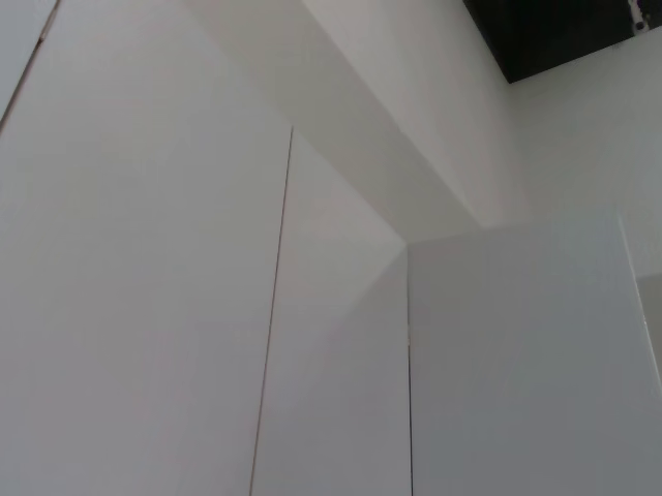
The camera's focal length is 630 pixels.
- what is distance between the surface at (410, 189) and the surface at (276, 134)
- approximately 562 millimeters
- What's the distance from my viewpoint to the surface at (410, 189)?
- approximately 1420 millimeters
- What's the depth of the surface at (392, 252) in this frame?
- approximately 1178 millimeters
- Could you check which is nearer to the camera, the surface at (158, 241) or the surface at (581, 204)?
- the surface at (158, 241)
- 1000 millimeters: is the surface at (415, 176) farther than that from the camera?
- yes
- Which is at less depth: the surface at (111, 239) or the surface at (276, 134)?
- the surface at (111, 239)
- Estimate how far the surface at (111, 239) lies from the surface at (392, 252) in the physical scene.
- approximately 658 millimeters
